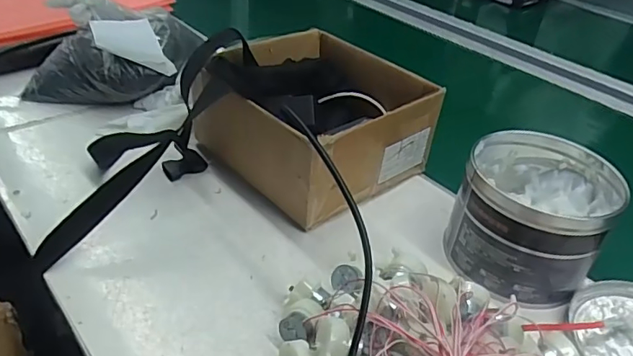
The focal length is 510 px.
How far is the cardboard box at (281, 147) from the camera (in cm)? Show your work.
Edge pixels: (249, 45), (424, 169)
Actual size ~ 23.9 cm
Size in pixels = sqrt((424 - 249)**2 + (169 - 45)**2) = 214 px
Distance = focal length * actual size / size in pixels = 510 * 23.9 / 214 = 57.0 cm
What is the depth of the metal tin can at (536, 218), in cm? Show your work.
Edge pixels: (575, 142), (490, 292)
Actual size ~ 15.8 cm
Size in pixels = sqrt((575 - 490)**2 + (292 - 142)**2) = 172 px
Distance = focal length * actual size / size in pixels = 510 * 15.8 / 172 = 46.8 cm
